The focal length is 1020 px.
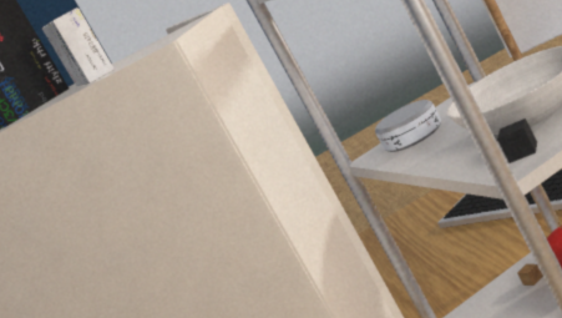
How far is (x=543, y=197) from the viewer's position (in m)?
1.48

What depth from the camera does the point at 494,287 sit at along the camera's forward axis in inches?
56.90

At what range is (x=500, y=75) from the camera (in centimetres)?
122.6

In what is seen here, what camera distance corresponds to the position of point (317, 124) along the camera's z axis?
1.36 meters

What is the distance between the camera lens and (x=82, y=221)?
1.06 m

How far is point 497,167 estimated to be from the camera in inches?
38.21

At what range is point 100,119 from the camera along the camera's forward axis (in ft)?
3.34

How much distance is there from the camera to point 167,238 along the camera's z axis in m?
1.05
